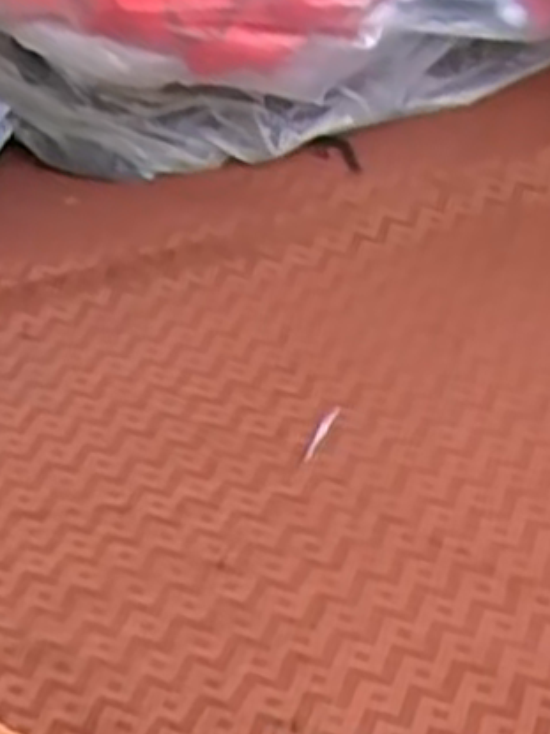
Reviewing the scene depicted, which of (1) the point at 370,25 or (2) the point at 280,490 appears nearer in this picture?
(2) the point at 280,490

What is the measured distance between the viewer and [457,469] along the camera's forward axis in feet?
1.908

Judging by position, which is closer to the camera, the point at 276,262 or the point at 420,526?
the point at 420,526

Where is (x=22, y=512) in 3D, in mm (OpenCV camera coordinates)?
(-121, 69, 601)

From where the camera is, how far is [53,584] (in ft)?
1.867

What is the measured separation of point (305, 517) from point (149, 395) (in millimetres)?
120

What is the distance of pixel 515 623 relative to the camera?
1.711ft

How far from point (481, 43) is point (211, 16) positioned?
0.196 m

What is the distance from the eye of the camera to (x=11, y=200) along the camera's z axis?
745 mm

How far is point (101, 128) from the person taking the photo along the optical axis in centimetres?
72.9

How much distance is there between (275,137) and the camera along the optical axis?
72.6cm

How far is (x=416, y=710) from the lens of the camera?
502 millimetres

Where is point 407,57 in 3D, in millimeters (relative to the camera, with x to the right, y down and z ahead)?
(78, -182, 694)

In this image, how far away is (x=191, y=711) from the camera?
516mm

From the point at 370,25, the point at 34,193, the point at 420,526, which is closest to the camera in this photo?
the point at 420,526

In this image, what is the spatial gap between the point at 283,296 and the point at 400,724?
0.267 m

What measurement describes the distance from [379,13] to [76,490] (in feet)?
0.981

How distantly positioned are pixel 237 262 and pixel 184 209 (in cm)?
4.9

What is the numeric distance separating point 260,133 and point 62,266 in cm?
14.3

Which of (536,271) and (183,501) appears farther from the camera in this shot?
(536,271)

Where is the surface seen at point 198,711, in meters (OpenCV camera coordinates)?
(-0.030, 0.141, 0.515)

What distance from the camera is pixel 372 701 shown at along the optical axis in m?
0.506

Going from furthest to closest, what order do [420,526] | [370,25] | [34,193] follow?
[34,193] → [370,25] → [420,526]
